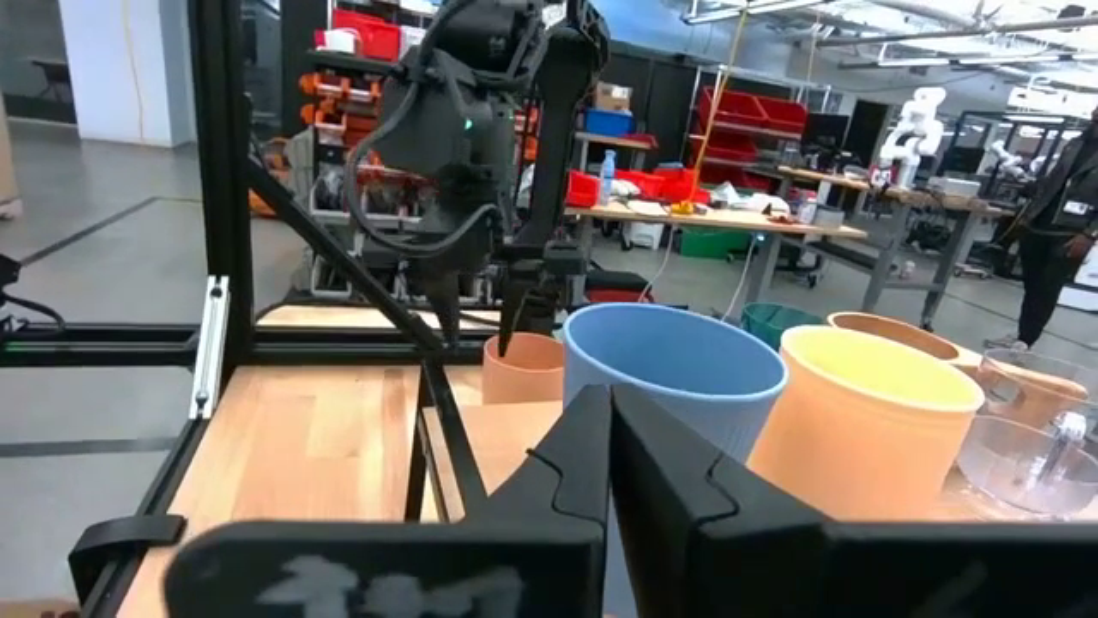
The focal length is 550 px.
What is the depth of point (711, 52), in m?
4.960
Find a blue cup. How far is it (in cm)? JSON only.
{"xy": [661, 349], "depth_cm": 23.8}
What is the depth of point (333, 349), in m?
0.666
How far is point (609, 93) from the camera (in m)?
4.747
